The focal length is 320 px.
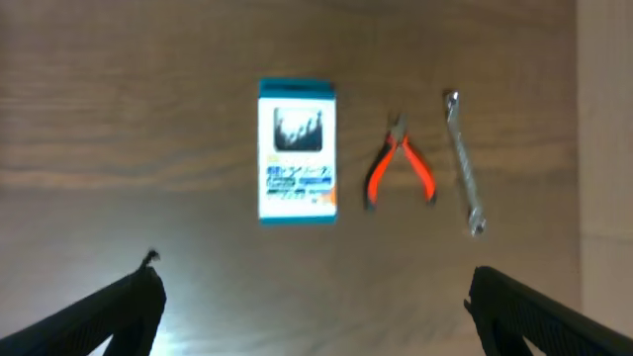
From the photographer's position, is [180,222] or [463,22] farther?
[463,22]

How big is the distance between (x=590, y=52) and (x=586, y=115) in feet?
0.26

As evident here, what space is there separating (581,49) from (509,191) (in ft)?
0.67

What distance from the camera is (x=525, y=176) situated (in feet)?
1.26

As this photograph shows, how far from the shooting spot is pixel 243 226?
32.7 centimetres

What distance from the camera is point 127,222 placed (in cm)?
30.7

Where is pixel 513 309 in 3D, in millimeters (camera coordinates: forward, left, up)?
(74, -47, -31)

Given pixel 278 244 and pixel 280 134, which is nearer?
pixel 280 134

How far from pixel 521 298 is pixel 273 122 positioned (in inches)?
10.42

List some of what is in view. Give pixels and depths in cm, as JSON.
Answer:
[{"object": "slim wrench", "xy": [463, 162], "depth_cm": 36.3}]

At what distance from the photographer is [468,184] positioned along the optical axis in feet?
1.19

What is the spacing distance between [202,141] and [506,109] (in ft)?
1.15

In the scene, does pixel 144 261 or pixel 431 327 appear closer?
pixel 144 261

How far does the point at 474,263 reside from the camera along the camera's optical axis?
0.37 m

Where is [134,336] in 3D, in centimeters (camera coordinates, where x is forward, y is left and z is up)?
(8.5, 4.8, -4.3)

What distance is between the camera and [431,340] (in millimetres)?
362

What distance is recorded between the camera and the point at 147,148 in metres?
0.31

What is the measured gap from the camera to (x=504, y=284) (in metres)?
0.08
